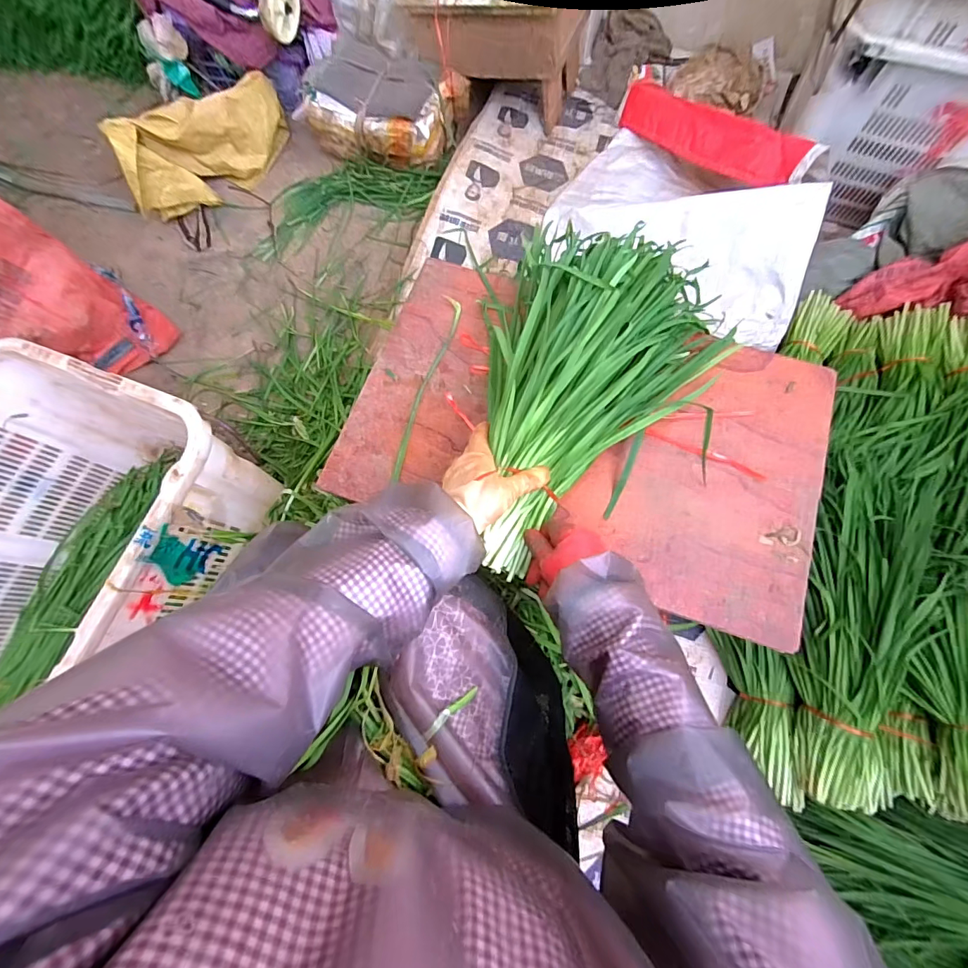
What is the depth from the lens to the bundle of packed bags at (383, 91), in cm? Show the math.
Opposite edges: (300, 111), (448, 111)
True size across the view ~ 39.4 cm
Apparent size = 448 - 300 = 148 px
Focal length ~ 440 px
Distance = focal length * true size / apparent size = 440 * 39.4 / 148 = 117.1 cm
